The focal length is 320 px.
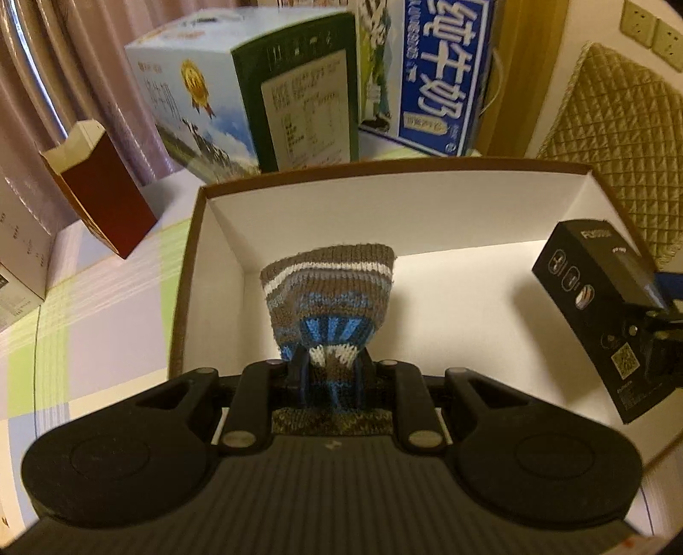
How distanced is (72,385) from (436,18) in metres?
0.542

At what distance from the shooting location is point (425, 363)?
0.246 meters

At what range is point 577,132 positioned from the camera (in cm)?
50.5

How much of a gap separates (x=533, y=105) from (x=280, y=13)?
2.338ft

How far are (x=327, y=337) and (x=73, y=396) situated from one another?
0.315 metres

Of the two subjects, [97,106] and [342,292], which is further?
[97,106]

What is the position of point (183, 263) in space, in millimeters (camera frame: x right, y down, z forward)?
(-90, -5, 176)

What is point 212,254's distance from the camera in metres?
0.216

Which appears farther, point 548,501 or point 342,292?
point 342,292

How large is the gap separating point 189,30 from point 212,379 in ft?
1.027

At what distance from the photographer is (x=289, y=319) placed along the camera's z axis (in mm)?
140

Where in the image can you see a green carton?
(299, 98)

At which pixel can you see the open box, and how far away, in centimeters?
[188, 273], 17.7 centimeters

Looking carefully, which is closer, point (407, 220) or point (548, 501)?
point (548, 501)

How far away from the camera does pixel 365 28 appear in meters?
0.288

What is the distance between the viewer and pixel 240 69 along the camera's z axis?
0.568 ft

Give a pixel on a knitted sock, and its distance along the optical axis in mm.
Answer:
(329, 295), 141 mm

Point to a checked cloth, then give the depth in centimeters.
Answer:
(106, 308), 29.1 centimeters

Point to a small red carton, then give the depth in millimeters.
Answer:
(102,192), 260 millimeters

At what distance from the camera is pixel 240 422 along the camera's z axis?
0.216ft

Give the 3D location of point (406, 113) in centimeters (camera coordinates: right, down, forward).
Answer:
(9.1, -19.6, 35.5)

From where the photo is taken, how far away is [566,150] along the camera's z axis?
55.5cm
